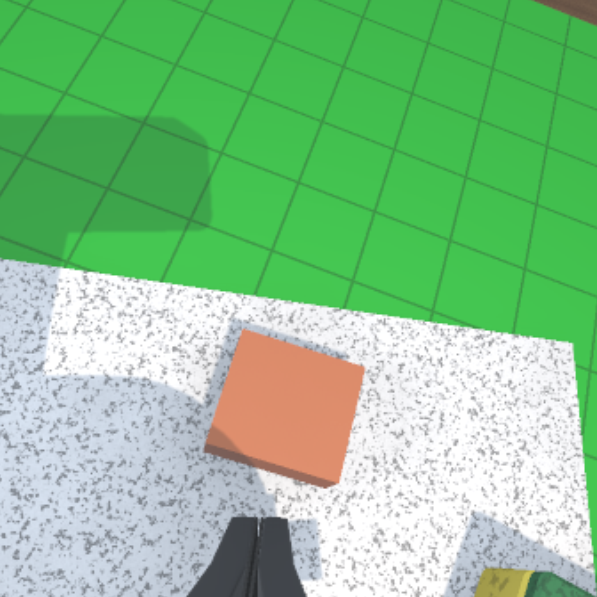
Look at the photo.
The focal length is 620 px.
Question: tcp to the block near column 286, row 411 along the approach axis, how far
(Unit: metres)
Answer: 0.010 m

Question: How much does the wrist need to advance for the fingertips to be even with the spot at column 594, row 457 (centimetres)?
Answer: 3.8 cm

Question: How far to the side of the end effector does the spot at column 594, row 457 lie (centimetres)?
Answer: right: 10.1 cm

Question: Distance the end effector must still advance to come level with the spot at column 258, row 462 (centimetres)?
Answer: 0.8 cm

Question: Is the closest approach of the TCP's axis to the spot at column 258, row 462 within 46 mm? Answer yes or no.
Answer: yes

